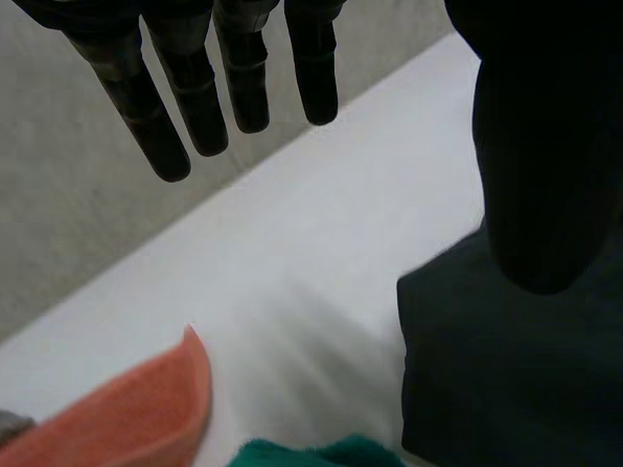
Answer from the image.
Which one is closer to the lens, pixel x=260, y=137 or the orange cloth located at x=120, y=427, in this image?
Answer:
the orange cloth located at x=120, y=427
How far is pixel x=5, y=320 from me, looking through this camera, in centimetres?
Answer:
59.1 cm
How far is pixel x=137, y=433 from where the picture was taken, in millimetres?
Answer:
291 mm
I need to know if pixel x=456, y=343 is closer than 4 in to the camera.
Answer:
no
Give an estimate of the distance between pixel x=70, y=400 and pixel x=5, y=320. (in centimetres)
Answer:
30.7 cm
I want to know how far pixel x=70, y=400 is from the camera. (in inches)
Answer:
14.8 in
